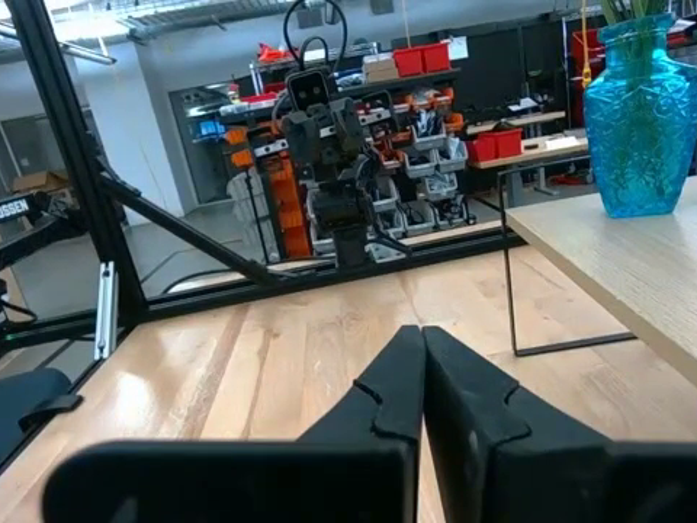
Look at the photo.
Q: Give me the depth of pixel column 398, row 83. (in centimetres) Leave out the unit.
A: 222.7
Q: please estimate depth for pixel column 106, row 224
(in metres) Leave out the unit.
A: 0.716
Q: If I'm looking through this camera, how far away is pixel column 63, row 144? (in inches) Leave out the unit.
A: 26.8
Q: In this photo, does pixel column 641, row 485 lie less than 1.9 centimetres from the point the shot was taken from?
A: Nope
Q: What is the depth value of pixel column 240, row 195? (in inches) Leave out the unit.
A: 107.9
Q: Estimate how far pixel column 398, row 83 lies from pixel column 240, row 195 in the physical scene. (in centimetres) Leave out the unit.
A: 110.3
